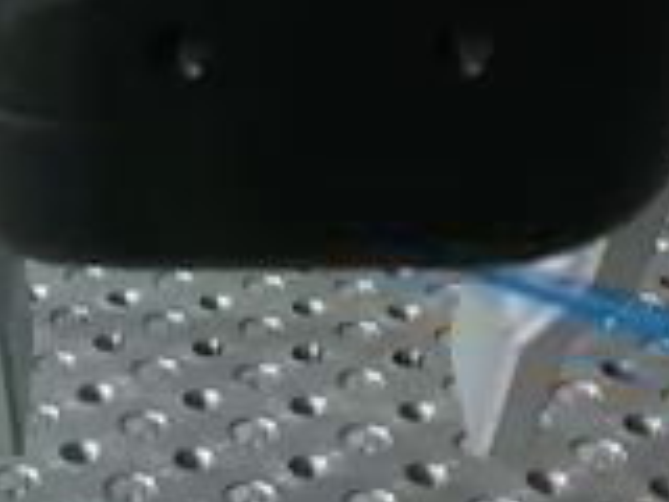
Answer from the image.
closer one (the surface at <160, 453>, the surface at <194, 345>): the surface at <160, 453>
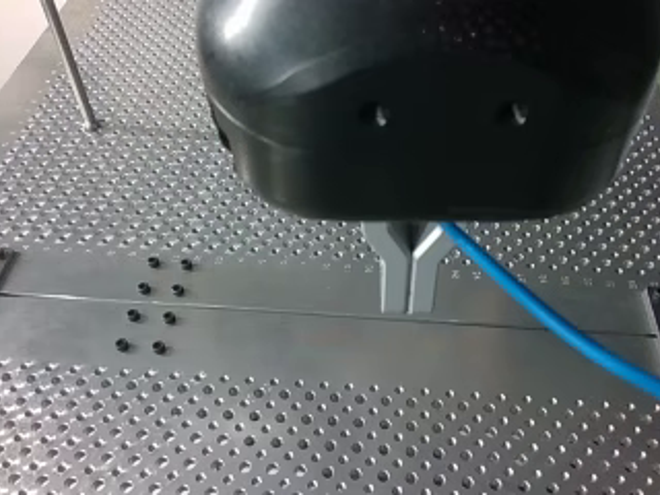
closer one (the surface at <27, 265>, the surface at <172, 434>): the surface at <172, 434>
